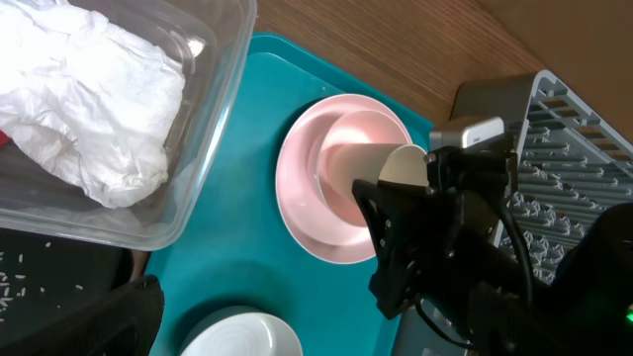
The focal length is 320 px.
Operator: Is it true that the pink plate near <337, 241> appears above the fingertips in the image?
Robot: yes
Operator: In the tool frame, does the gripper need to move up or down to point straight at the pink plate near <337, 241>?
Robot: down
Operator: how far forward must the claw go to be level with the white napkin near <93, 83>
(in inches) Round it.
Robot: 6 in
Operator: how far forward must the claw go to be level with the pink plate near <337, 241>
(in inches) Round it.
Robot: 9 in
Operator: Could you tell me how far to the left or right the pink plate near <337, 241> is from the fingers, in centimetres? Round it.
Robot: 2 cm to the right
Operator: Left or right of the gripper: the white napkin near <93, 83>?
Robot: left
